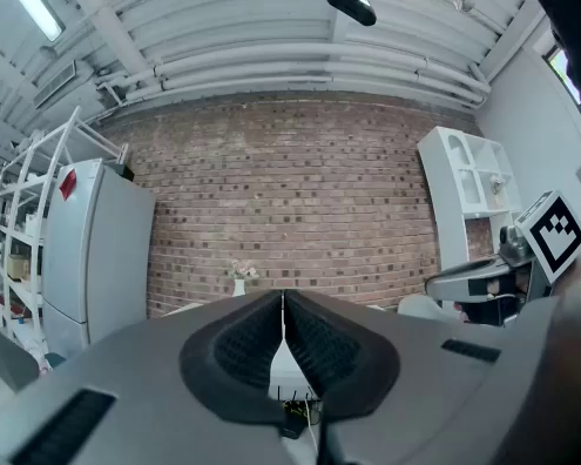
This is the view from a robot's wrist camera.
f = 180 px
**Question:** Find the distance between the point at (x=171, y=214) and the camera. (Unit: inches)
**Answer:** 47.7 in

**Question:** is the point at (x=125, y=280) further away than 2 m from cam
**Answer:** no

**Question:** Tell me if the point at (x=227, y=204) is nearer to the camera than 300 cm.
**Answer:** yes

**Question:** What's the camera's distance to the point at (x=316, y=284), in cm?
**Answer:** 118.2 cm

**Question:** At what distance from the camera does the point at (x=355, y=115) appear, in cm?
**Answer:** 137.4 cm

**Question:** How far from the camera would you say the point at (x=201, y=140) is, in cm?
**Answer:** 129.7 cm

